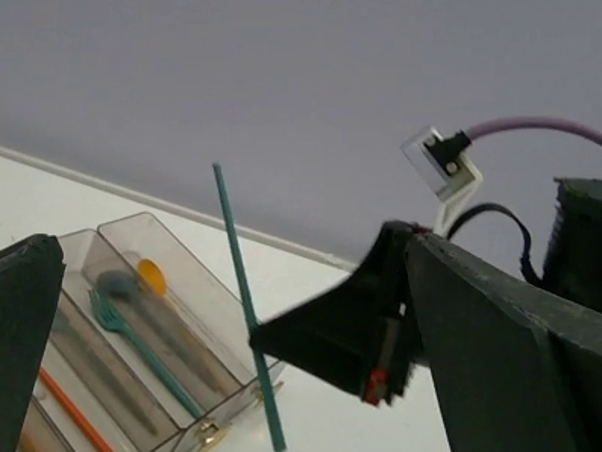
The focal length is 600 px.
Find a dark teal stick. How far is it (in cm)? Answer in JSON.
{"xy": [249, 320], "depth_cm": 39.5}
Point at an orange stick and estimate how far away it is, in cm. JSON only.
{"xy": [50, 384], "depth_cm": 50.3}
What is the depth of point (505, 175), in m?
0.811
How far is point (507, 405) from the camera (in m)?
0.093
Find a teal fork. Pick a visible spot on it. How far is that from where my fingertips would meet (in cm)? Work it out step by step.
Where the fingertips would meet: pixel (232, 246), depth ≈ 14.9 cm
Teal fork: pixel (108, 316), depth ≈ 58.8 cm
Forward = object depth - fingertip depth = 58.8 - 14.9 = 43.9 cm
Right of the fingertips ≈ -14.1 cm
Down from the fingertips ≈ 11.8 cm
Total distance = sqrt(forward^2 + right^2 + down^2) = sqrt(43.9^2 + (-14.1)^2 + 11.8^2) = 47.6 cm
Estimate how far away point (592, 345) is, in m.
0.076
